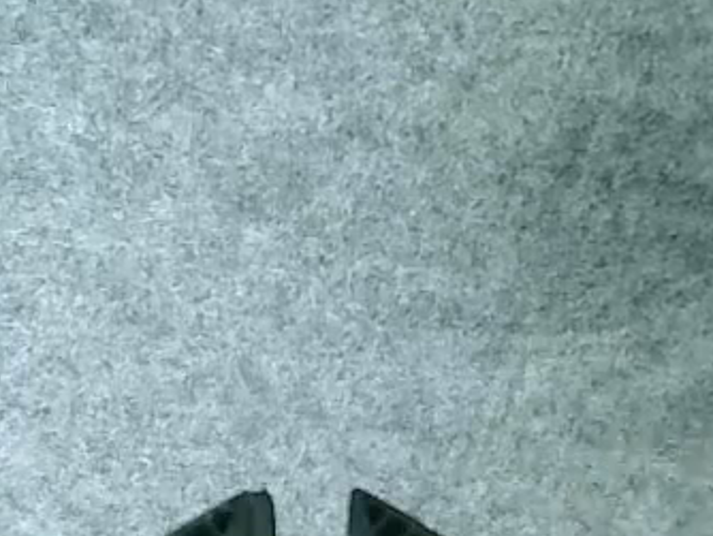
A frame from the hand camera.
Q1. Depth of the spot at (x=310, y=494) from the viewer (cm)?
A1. 20.4 centimetres.

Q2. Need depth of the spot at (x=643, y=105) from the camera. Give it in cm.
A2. 19.0 centimetres.

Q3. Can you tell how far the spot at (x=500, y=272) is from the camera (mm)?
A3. 196 millimetres.

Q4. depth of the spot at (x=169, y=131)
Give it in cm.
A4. 18.7 centimetres.

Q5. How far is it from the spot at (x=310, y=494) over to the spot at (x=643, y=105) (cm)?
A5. 10.2 centimetres.

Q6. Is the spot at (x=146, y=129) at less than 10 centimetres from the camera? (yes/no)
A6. No.

